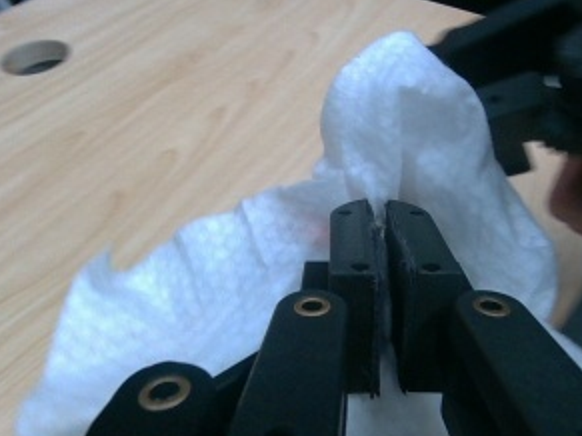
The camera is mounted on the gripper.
- Let me know the depth of the point at <185, 353>.
1. 339 mm
2. 1150 mm
3. 184 mm
4. 624 mm
- 3.
- How far is the point at <37, 37> from where the picture was taken?
1. 374 mm
2. 187 mm
- 1.
- What's the range from the camera to the point at <479, 67>?
1. 126 mm
2. 60 mm
3. 265 mm
- 1.
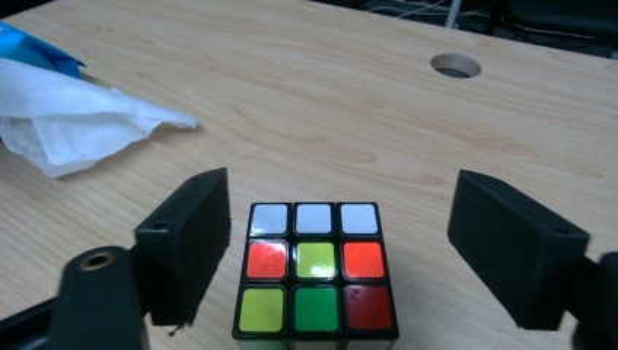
- Let me know the depth of the point at <293, 318>.
1. 53 mm
2. 105 mm
- 2.
- How far is the point at <475, 254> from where the picture was taken?
1. 167 mm
2. 84 mm
3. 42 mm
4. 333 mm
- 2.
- What's the range from the camera to the point at <289, 152>?
1. 159 mm
2. 70 mm
3. 105 mm
4. 239 mm
- 4.
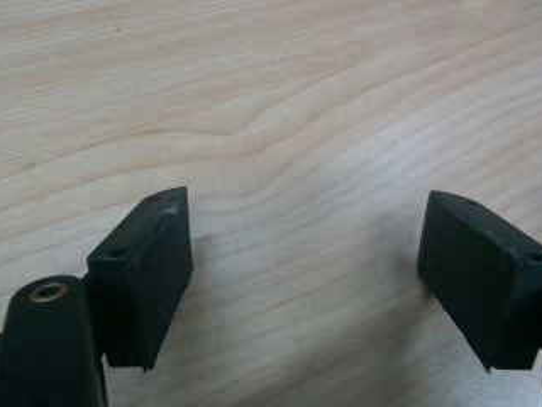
- Let me know the depth of the point at <176, 221>.
1. 81 mm
2. 136 mm
- 1.
- How far is the point at <144, 170> from where the picture was taken?
1. 119 mm
2. 64 mm
- 1.
- What's the range from the camera to the point at <366, 165>?
1. 121 mm
2. 231 mm
3. 441 mm
4. 841 mm
- 1.
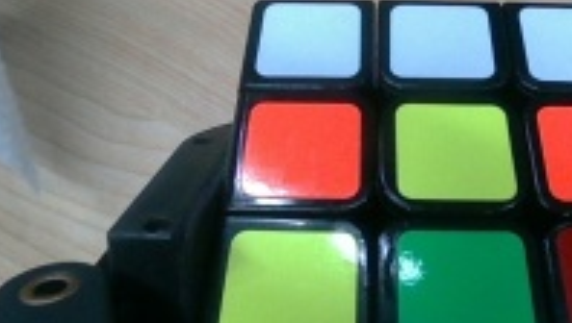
- Let me know the depth of the point at <533, 289>.
1. 59 mm
2. 36 mm
- 1.
- How far is the point at <356, 295> from where the picture was taken?
1. 37 mm
2. 61 mm
3. 102 mm
- 2.
- What's the range from the camera to the point at <411, 82>?
1. 51 mm
2. 75 mm
- 2.
